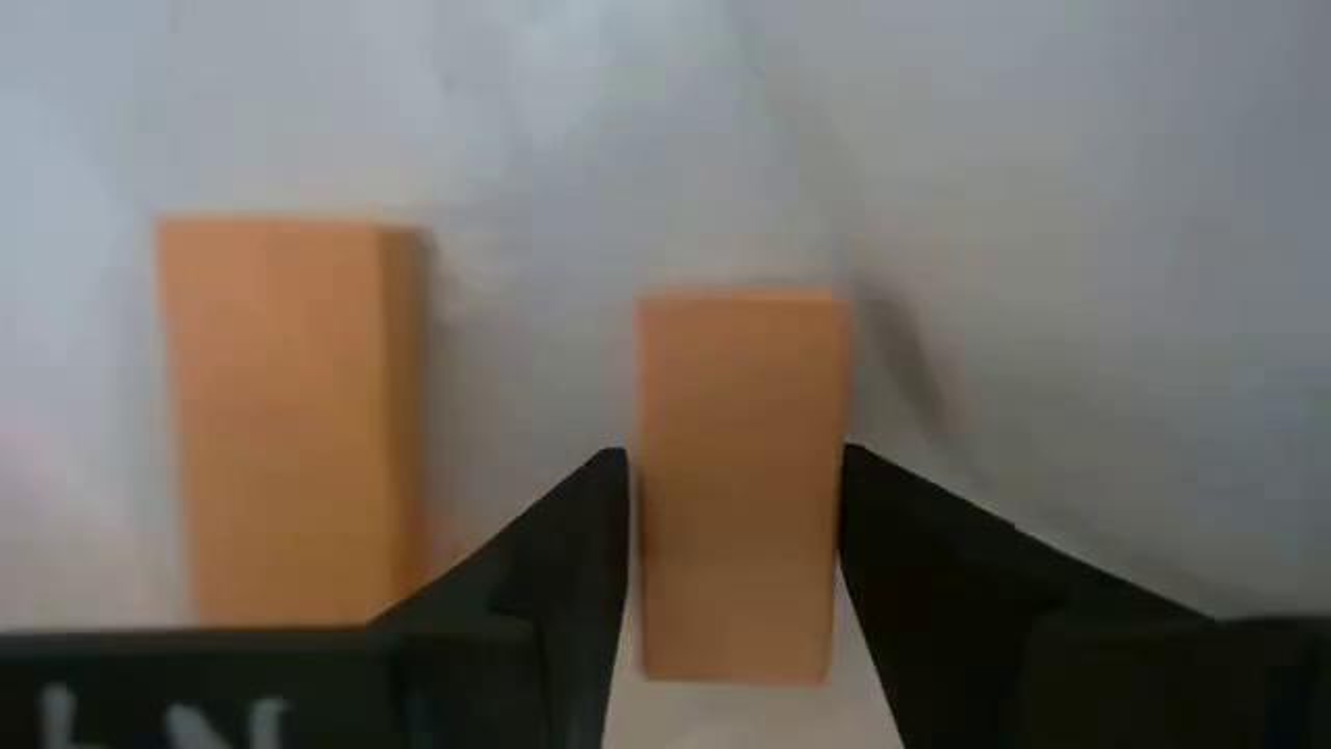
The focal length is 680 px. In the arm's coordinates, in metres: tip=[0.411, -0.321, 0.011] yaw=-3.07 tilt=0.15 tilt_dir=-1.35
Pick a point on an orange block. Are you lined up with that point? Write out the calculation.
Orange block: pixel (739, 479)
Where the gripper would land: (730, 488)
Gap right in the image: about 0.001 m
Gap up in the image: about 0.004 m
Image right, in the arm's axes = (cos(yaw), sin(yaw)) = (cos(-3.07), sin(-3.07)) = (-0.997, -0.072)
Image up, in the arm's axes = (-sin(yaw), cos(yaw)) = (0.072, -0.997)
Move = gap right * image right + gap up * image up = 0.001 * (-0.997, -0.072) + 0.004 * (0.072, -0.997) = (-0.001, -0.004) m
Target = tip + move = (0.411, -0.321) + (-0.001, -0.004) = (0.410, -0.325) m
Length of the move = sqrt((-0.001)^2 + (-0.004)^2) = 0.004 m
Lined up (within 0.02 m)? 0.004 < 0.02, so yes
